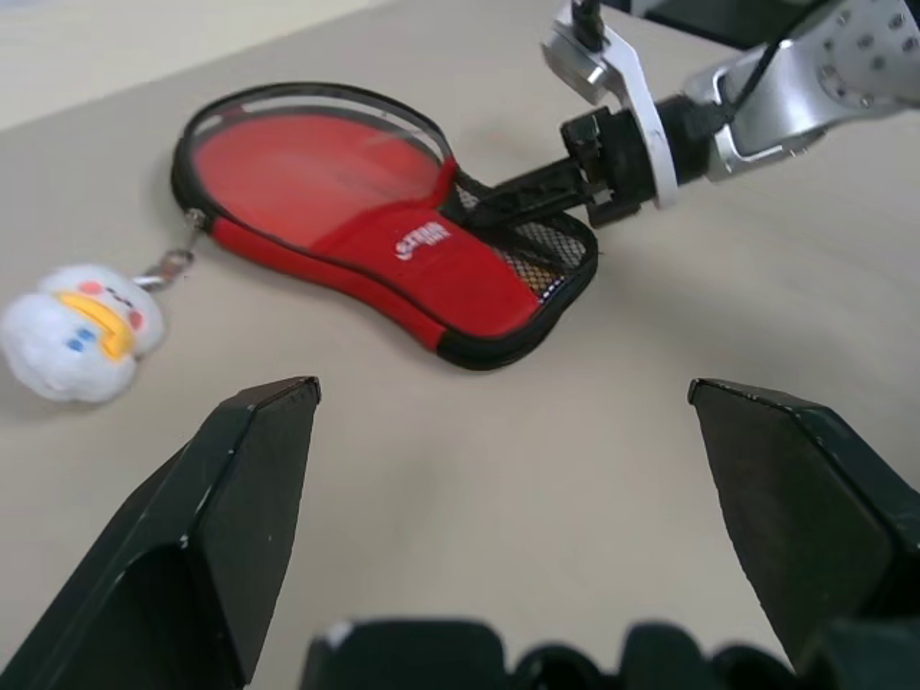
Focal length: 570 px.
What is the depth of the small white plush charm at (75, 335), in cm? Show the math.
True span ≈ 5.9 cm
Endpoints: (35, 392), (119, 273)
Span in the image = √((119 − 35)² + (392 − 273)²) = 146 px
Distance = focal length × true span ÷ span in the image = 570 × 5.9 ÷ 146 = 23.0 cm
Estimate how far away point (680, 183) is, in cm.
30.2
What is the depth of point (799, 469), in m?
0.072
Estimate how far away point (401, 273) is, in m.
0.298
